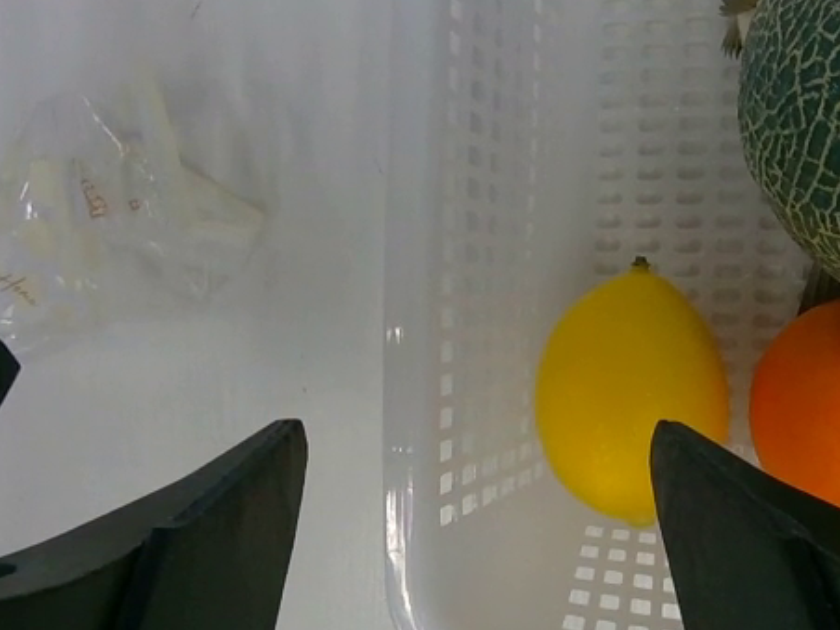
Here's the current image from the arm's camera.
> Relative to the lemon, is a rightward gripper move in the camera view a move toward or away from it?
Toward.
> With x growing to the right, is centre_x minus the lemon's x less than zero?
Yes.
